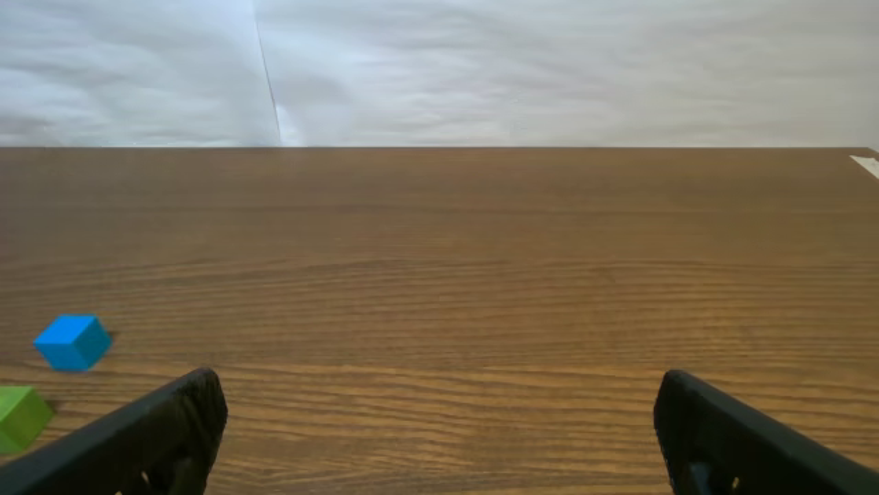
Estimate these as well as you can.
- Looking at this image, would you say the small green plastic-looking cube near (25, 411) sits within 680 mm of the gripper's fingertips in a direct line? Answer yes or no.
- yes
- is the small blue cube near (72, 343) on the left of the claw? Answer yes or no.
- yes
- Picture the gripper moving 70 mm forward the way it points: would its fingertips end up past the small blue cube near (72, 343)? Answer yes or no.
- no
